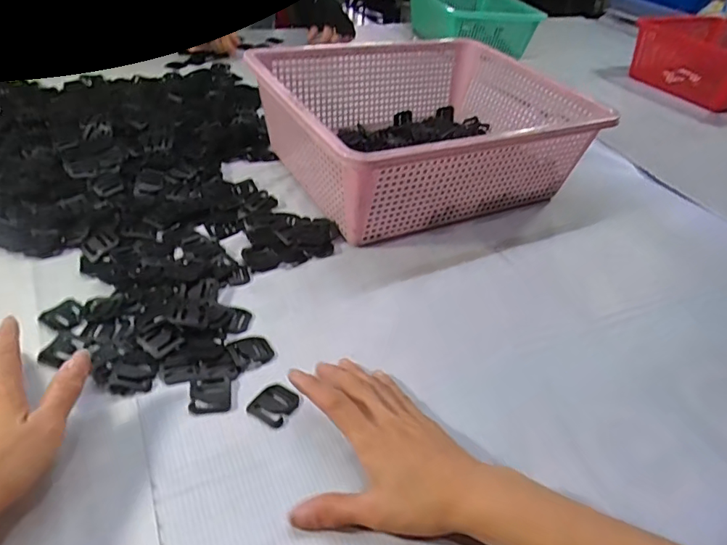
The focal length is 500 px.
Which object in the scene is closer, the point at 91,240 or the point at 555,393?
the point at 555,393

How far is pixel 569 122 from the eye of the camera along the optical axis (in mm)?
654

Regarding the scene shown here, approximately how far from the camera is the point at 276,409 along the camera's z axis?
383mm

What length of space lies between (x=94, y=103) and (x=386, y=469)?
0.614 metres

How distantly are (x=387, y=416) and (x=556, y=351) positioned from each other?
0.599 feet

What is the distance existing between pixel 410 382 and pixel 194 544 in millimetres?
194

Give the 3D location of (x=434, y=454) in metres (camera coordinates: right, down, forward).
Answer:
(0.045, 0.116, 0.321)

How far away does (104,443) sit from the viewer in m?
0.352

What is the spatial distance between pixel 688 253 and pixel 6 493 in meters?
0.684

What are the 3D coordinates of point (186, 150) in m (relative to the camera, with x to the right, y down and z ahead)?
(-0.224, -0.155, 0.640)

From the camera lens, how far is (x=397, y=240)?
573 mm

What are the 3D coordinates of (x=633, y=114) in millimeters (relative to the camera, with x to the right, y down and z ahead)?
(580, -340, 1082)

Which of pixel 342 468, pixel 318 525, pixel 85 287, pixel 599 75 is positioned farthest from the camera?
pixel 599 75

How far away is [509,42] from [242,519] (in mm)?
1153

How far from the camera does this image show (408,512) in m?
0.306

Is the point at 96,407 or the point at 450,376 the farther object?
the point at 450,376

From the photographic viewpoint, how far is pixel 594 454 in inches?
14.78

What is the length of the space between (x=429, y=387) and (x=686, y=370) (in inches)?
9.10

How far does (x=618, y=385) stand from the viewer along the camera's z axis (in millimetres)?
426

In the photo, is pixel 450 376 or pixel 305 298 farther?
pixel 305 298

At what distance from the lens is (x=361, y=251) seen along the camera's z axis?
552 millimetres

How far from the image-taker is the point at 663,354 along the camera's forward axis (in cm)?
45.9

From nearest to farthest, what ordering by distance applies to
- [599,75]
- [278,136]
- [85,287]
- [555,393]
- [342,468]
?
[342,468] < [555,393] < [85,287] < [278,136] < [599,75]
